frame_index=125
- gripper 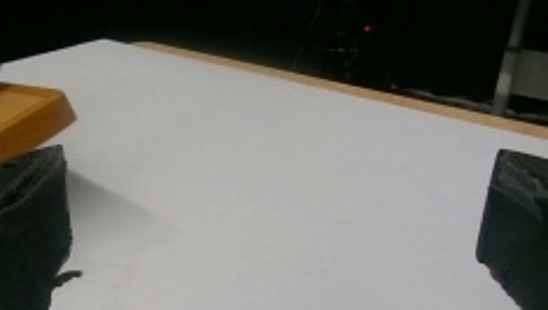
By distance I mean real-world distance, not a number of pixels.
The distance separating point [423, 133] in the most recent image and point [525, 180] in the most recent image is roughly 393 mm.
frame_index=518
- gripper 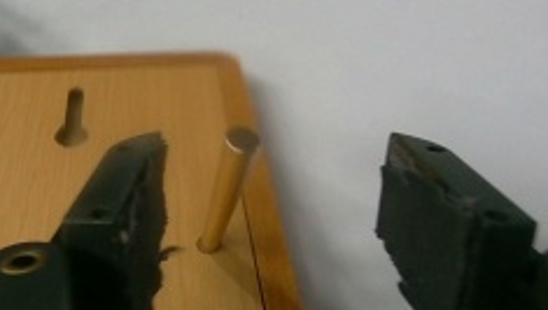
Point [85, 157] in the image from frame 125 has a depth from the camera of 399 mm.
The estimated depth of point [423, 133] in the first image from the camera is 467 mm.
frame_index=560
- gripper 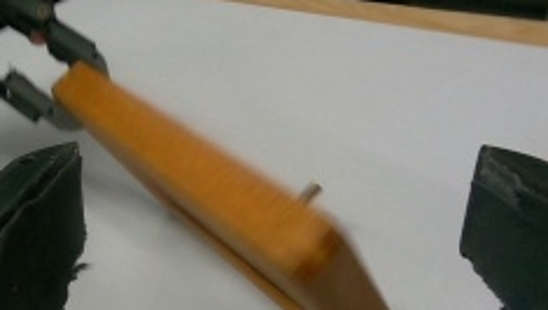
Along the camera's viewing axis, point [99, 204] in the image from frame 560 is 338 mm out.
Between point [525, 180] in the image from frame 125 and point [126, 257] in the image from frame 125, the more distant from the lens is point [126, 257] in the image from frame 125.
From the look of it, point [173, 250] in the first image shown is 297 mm from the camera.
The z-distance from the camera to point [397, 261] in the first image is 300 mm.
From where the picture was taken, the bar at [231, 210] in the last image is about 145 mm away.
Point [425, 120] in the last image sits 365 mm from the camera.
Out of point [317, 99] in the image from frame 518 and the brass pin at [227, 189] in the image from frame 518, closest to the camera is the brass pin at [227, 189] in the image from frame 518.
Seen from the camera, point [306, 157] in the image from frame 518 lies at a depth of 174 mm.
